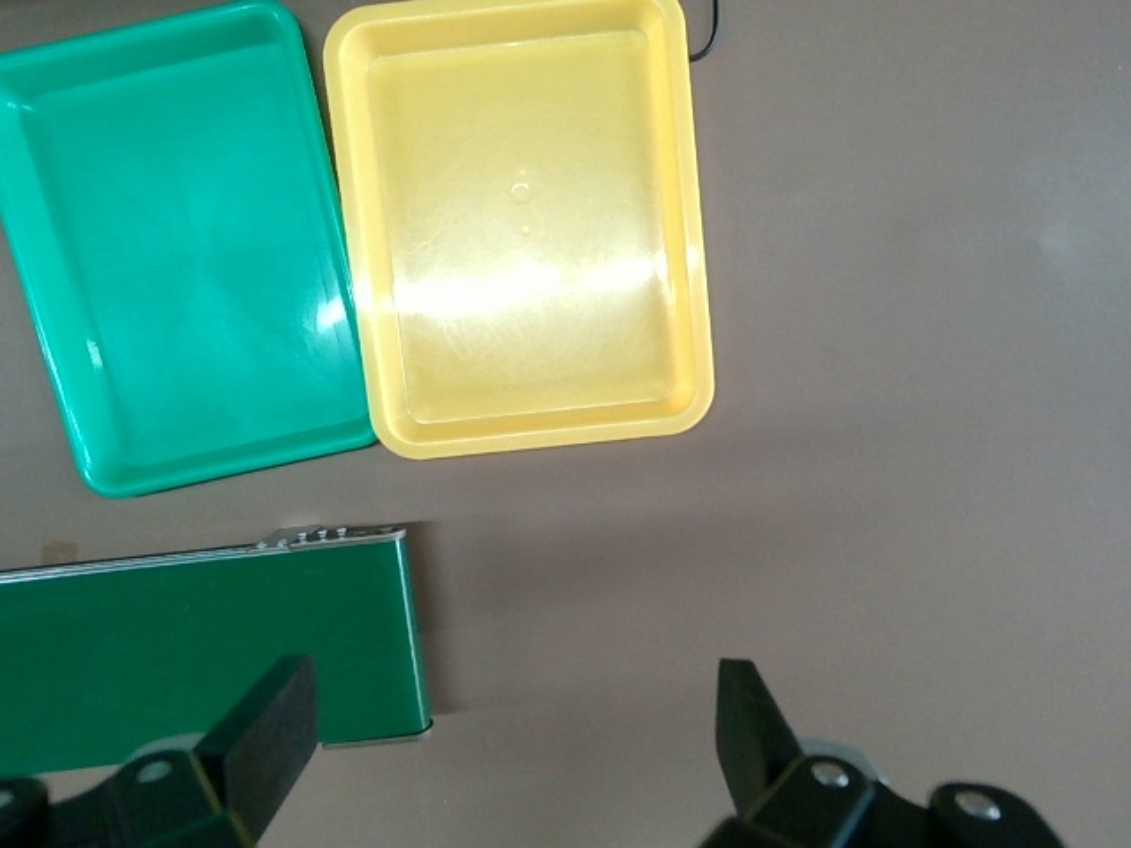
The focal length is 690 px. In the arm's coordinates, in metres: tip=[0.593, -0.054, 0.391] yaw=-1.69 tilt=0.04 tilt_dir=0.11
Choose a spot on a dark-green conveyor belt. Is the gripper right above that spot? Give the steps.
Dark-green conveyor belt: at (195, 645)
Spot straight below the gripper: (556, 462)
Offset right in the picture ≈ -0.268 m
Offset up in the picture ≈ -0.125 m
Picture right, in the arm's axes = (cos(yaw), sin(yaw)) = (cos(-1.69), sin(-1.69)) = (-0.119, -0.993)
Picture up, in the arm's axes = (-sin(yaw), cos(yaw)) = (0.993, -0.119)
Move = offset right × picture right + offset up × picture up = -0.268 × (-0.119, -0.993) + (-0.125) × (0.993, -0.119) = (-0.092, 0.281) m
Target = tip + move = (0.593, -0.054) + (-0.092, 0.281) = (0.501, 0.227) m
Length of the move = √((-0.092)² + 0.281²) = 0.296 m
Lined up (within 0.02 m)? 0.296 ≥ 0.02, so no
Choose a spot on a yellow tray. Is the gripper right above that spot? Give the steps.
Yellow tray: at (522, 230)
Spot straight below the gripper: (556, 462)
Offset right in the picture ≈ -0.024 m
Offset up in the picture ≈ 0.183 m
Picture right, in the arm's axes = (cos(yaw), sin(yaw)) = (cos(-1.69), sin(-1.69)) = (-0.119, -0.993)
Picture up, in the arm's axes = (-sin(yaw), cos(yaw)) = (0.993, -0.119)
Move = offset right × picture right + offset up × picture up = -0.024 × (-0.119, -0.993) + 0.183 × (0.993, -0.119) = (0.185, 0.002) m
Target = tip + move = (0.593, -0.054) + (0.185, 0.002) = (0.778, -0.052) m
Length of the move = √(0.185² + 0.002²) = 0.185 m
Lined up (within 0.02 m)? 0.185 ≥ 0.02, so no
